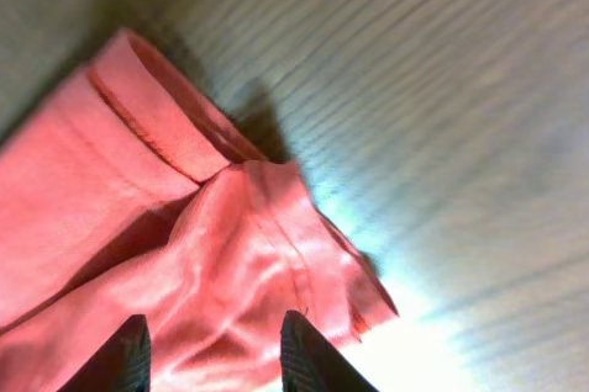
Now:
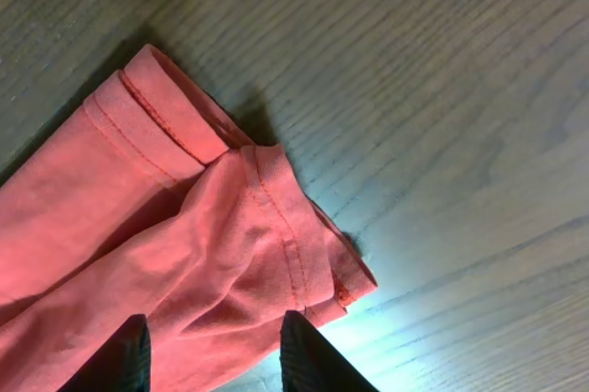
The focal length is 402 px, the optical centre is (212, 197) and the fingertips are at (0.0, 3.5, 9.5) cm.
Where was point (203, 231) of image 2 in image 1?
[196, 257]
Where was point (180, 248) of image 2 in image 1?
[169, 282]
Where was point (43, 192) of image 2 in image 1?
out of view
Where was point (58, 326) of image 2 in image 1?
[25, 368]
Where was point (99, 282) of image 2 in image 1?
[72, 322]
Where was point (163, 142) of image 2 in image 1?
[146, 158]
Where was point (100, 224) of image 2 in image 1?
[72, 253]
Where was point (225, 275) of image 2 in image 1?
[223, 309]
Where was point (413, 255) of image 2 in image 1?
[443, 271]
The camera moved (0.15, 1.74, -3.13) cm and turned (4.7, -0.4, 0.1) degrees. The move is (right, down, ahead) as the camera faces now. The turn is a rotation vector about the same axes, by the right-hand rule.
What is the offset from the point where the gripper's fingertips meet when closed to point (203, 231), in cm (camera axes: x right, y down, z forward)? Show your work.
Match in image 1: (196, 257)
Lens distortion: small
With the camera's turn undone = (196, 257) rotated by (-4.7, 0.4, -0.1) degrees = (199, 291)
Disparity in y = 291 − 231 = 60 px
Pixels from centre = 291 − 197 = 94 px
Depth = (focal length × move down − pixels from centre × move ahead) ÷ disparity = (402 × 1.74 − 94 × (-3.13)) ÷ 60 = (699.48 − (-294.22)) ÷ 60 = 993.7 ÷ 60 = 16.6 cm
Right of the camera = (x − centre x) × depth ÷ focal length = (203 − 212) × 16.6 ÷ 402 = -0.4 cm
Down from the camera = (y − centre y) × depth ÷ focal length = (231 − 197) × 16.6 ÷ 402 = 1.4 cm
From the fingertips = (right, down, depth) − fingertips = (-0.4, 1.4, 16.6) − (0.0, 3.5, 9.5) = (-0.4, -2.1, 7.1) cm
Between the fingers? no
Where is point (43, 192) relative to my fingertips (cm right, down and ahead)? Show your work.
Match in image 1: out of view, so can't triangulate
Depth ≈ 16.9 cm
Right of the camera = (x − centre x) × depth ÷ focal length = (43 − 212) × 16.9 ÷ 402 = -7.1 cm
Down from the camera = (y − centre y) × depth ÷ focal length = (192 − 197) × 16.9 ÷ 402 = -0.2 cm
From the fingertips = (right, down, depth) − fingertips = (-7.1, -0.2, 16.9) − (0.0, 3.5, 9.5) = (-7.1, -3.7, 7.4) cm
Between the fingers? no
